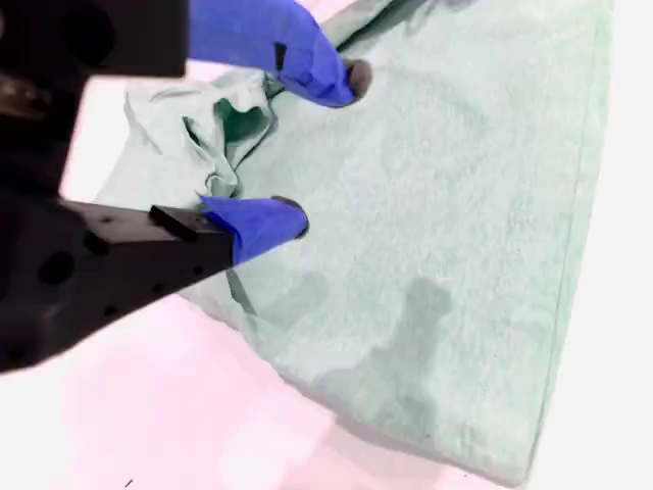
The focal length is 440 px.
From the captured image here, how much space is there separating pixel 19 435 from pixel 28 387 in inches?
1.33

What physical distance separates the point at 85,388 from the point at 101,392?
18 mm

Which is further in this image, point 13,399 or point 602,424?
point 13,399

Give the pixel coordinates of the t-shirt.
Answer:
(459, 204)

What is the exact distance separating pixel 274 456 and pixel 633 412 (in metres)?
0.127

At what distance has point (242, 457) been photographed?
186mm

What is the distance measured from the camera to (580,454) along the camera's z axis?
127 mm

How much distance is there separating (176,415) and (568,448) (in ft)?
0.568

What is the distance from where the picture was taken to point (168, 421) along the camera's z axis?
21.8 cm

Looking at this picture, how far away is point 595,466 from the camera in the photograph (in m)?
0.124

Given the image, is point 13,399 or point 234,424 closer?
point 234,424

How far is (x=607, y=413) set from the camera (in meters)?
0.126

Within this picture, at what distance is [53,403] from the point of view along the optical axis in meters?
0.279

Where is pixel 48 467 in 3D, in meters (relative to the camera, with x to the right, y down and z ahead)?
(-0.171, 0.144, 0.256)

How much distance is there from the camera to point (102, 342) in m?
0.277

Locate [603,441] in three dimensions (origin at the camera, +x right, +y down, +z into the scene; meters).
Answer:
(0.070, 0.063, 0.125)

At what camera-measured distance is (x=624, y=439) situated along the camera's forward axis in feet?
0.402

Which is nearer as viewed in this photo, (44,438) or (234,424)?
(234,424)
